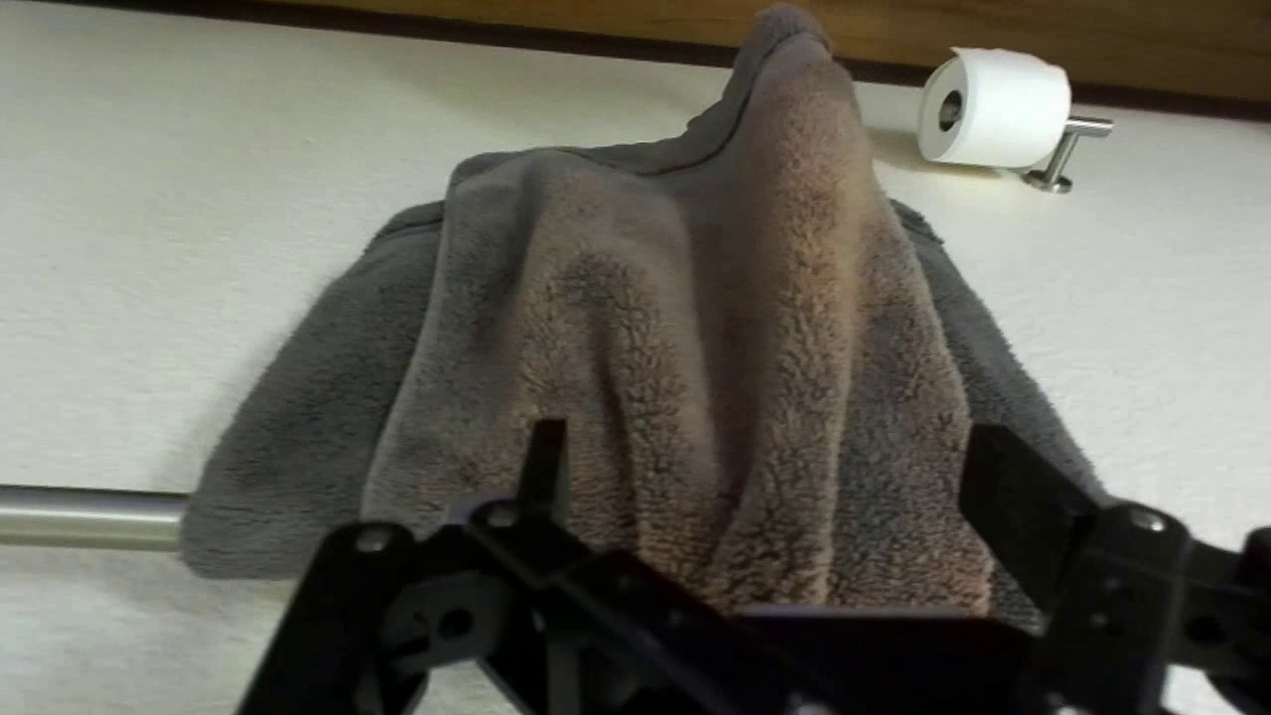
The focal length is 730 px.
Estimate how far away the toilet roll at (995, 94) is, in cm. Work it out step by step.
Physical span ~ 12.3 cm
Endpoints: (990, 165), (999, 50)
Span in pixels = sqrt((999 - 990)**2 + (165 - 50)**2) = 115 px
Depth = focal length * physical span / span in pixels = 730 * 12.3 / 115 = 78.1 cm
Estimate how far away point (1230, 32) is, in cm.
126.2
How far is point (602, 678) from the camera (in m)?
0.10
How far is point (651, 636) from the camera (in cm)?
8.3
